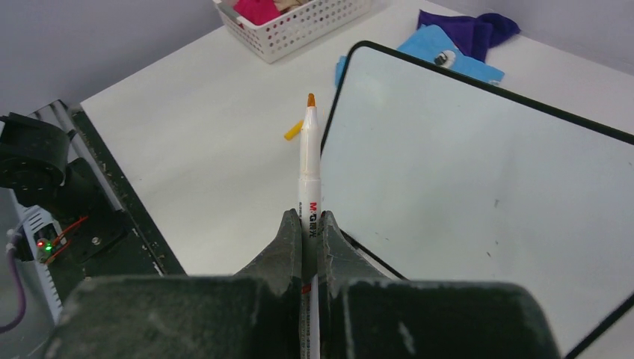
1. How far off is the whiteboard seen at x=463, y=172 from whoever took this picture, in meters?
Approx. 0.283m.
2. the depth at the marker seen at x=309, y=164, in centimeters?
Approx. 12.8cm.
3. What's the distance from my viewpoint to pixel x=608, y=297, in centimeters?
Approx. 23.7cm.
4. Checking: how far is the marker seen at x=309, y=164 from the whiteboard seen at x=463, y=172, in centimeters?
Approx. 20.4cm.
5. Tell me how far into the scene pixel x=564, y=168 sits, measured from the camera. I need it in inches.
Approx. 9.3in.
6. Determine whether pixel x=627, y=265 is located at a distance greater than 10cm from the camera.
Yes.
